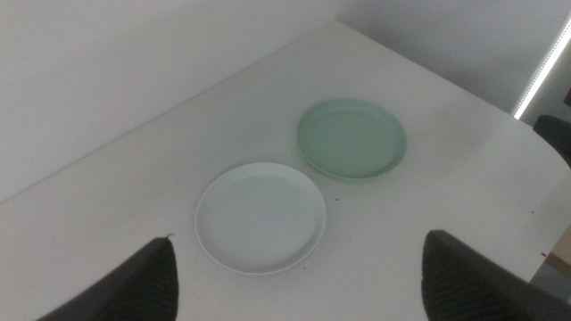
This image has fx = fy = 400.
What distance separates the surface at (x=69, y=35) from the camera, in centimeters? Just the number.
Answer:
55.1
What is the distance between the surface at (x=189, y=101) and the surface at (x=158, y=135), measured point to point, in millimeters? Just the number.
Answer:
99
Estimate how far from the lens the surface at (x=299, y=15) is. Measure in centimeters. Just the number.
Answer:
87.0
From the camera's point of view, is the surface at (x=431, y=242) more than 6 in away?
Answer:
No
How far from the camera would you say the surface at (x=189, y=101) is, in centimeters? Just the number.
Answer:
78.5
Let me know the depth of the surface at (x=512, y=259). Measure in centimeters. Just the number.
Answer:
56.3
